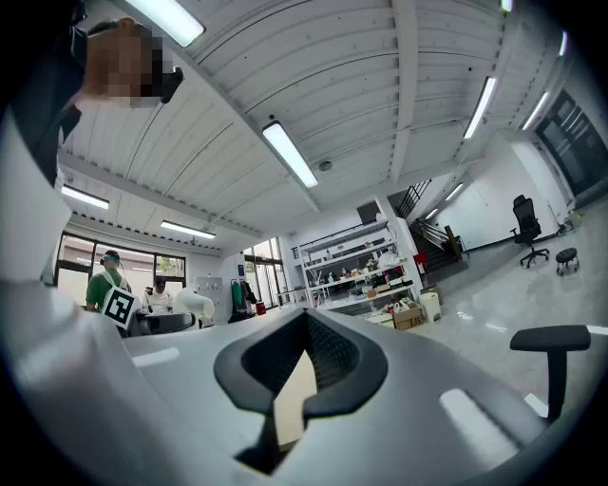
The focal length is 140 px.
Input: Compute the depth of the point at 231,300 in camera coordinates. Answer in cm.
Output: ~415.3 cm.
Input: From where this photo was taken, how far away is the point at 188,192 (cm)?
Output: ~184.3 cm.
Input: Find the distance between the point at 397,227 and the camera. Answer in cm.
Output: ~253.2 cm.
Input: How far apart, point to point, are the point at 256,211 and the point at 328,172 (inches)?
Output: ~64.9 in.
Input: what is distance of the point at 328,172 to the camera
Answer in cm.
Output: ~233.3 cm.
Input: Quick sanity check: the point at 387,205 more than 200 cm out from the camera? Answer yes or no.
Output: Yes.
